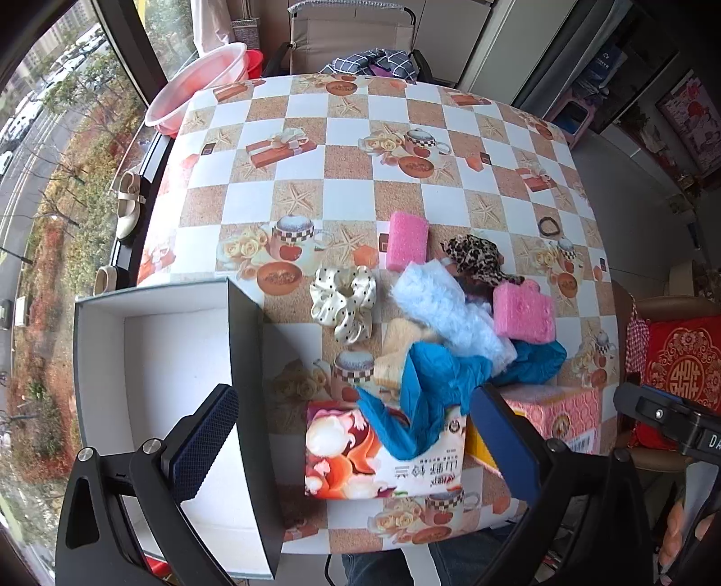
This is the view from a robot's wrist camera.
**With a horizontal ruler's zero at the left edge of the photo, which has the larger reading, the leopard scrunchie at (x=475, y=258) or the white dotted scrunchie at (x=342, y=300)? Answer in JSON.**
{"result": "the leopard scrunchie"}

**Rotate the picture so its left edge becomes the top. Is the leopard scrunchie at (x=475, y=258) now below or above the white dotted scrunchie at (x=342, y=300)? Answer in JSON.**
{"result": "below"}

